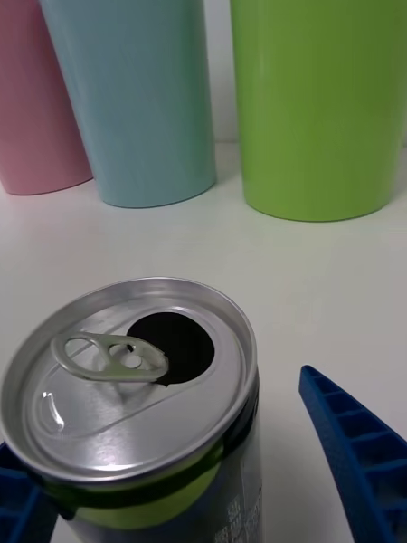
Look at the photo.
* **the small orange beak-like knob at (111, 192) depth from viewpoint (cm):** small orange beak-like knob not visible
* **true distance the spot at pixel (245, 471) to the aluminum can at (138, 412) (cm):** 2.7
